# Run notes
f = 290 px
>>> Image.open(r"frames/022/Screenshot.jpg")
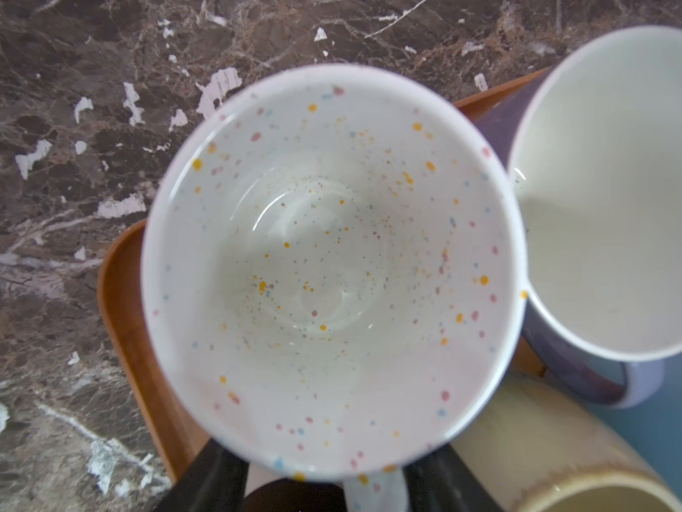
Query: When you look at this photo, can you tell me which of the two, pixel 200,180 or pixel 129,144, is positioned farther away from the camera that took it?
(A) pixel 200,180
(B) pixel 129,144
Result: B
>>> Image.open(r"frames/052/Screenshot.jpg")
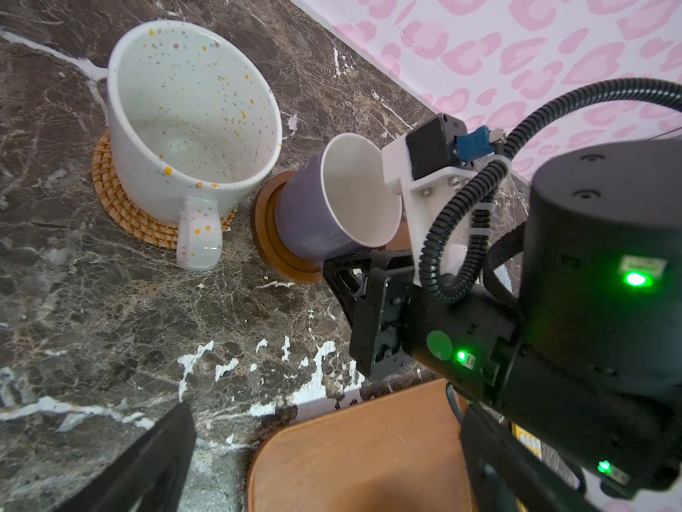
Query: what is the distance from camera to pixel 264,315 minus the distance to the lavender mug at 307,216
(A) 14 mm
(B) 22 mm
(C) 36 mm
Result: C
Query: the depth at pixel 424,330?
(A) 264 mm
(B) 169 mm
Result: B
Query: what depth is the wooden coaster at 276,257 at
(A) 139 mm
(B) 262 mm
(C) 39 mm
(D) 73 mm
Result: B
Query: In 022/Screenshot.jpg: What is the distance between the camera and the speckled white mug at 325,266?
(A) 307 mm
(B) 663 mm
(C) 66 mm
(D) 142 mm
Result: D
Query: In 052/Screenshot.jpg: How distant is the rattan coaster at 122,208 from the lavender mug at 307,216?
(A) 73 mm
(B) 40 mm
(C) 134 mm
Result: C
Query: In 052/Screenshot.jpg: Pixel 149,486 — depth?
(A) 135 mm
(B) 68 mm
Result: B
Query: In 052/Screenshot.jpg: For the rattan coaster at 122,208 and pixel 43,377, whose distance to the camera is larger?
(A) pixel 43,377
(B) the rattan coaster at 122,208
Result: B
